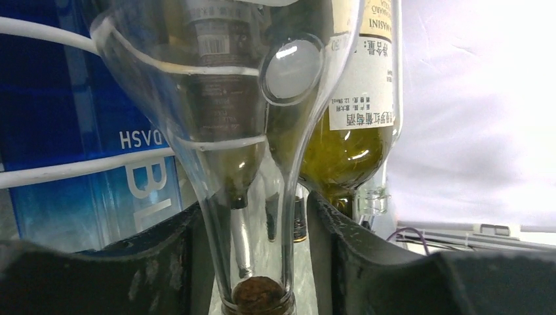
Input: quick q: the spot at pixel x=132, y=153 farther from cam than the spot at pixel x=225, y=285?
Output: yes
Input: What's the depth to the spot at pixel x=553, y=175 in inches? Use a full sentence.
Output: The depth of the spot at pixel x=553, y=175 is 22.3 in.
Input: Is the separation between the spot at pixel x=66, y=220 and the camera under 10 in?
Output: yes
